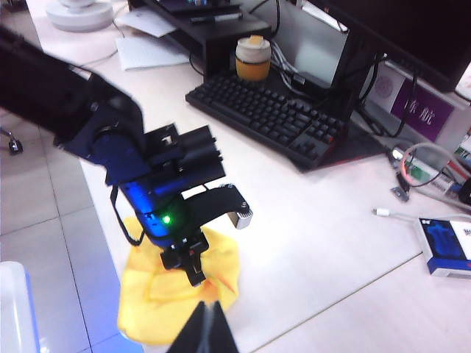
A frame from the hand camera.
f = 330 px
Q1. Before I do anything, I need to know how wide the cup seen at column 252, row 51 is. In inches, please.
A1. My estimate is 3.3 in.

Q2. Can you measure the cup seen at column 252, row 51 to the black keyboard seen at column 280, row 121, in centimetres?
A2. Roughly 19.9 cm.

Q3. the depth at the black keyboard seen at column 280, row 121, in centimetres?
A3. I'd estimate 71.0 cm.

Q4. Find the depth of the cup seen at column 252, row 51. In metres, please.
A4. Somewhere near 0.783 m.

